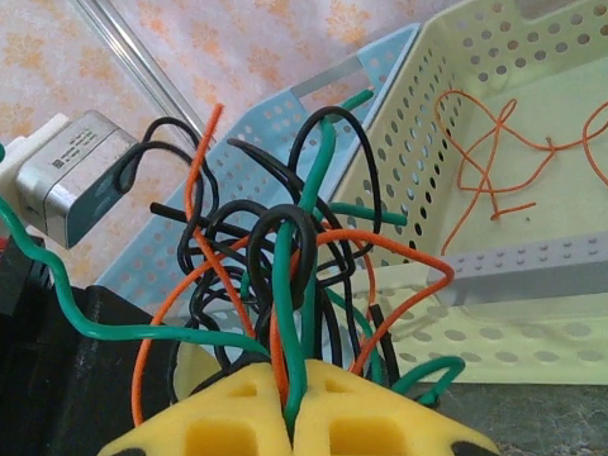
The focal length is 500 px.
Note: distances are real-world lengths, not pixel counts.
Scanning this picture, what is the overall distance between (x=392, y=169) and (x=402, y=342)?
11.1cm

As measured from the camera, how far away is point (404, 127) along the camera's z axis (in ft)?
1.02

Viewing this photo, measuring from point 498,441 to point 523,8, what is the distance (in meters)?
0.30

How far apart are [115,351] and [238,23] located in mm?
504

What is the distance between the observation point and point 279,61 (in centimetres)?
58.1

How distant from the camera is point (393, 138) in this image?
297 mm

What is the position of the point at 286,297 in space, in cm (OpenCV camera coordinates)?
(-0.3, 1.1, 8.2)

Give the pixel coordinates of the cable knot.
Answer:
(288, 232)

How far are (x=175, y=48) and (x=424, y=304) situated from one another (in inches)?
23.59

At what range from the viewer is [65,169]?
0.571ft

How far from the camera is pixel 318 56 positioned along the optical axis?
543mm

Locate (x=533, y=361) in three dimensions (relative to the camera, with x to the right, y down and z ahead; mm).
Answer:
(88, 51, 193)

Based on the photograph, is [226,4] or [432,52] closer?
[432,52]

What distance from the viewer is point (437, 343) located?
20.6 cm

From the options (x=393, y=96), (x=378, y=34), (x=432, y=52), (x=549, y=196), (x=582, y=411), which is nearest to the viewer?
(x=582, y=411)

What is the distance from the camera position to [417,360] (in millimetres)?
223

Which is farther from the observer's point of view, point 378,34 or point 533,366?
point 378,34

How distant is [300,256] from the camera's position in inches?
3.44
